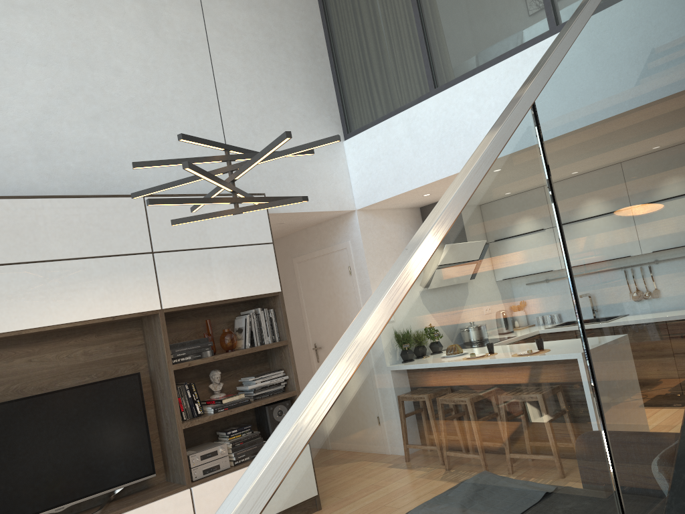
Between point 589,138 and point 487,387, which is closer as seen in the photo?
point 487,387

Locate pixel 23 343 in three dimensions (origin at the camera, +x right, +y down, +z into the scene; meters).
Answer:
(-1.99, 0.54, 3.70)

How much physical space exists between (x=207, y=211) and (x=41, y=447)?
1857mm

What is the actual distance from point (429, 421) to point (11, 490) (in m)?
3.57

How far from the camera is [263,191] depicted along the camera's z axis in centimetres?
515

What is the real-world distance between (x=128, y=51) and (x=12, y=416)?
9.04 feet

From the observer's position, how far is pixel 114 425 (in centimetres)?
383

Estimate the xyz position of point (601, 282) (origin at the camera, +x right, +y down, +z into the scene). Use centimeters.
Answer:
(45, 4, 102)

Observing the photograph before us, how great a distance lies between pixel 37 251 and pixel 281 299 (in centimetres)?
179

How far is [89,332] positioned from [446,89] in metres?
3.34

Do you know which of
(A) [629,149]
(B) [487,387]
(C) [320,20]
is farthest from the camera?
(C) [320,20]

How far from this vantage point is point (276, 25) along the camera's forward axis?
5614mm

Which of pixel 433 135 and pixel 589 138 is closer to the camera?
pixel 589 138

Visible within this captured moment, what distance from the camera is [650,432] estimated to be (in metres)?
1.04

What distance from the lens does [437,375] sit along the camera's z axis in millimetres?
703

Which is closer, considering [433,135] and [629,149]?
[629,149]

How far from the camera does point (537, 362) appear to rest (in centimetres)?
85

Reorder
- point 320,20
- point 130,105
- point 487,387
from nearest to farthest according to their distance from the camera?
point 487,387, point 130,105, point 320,20

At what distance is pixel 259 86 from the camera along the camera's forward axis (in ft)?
17.5

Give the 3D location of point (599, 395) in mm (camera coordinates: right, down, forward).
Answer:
(410, 220, 947)

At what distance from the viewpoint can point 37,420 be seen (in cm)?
355

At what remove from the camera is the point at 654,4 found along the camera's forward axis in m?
1.49

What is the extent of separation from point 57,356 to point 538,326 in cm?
367
